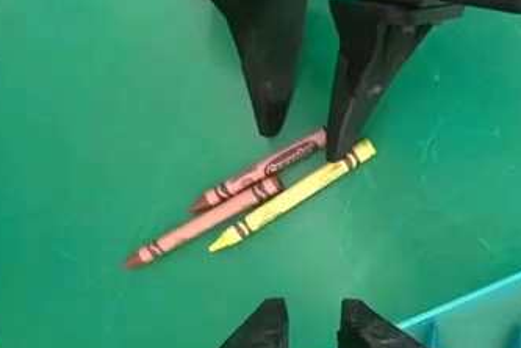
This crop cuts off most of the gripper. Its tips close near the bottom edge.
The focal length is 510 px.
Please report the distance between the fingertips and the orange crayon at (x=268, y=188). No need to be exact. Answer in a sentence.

It's 14 centimetres.

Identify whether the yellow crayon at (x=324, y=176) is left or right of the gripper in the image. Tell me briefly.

Right, judging by the image.

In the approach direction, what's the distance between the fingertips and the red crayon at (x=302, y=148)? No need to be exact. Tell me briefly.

The red crayon at (x=302, y=148): 15 centimetres.

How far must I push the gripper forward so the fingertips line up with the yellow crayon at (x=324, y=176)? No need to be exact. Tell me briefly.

Still 14 centimetres.

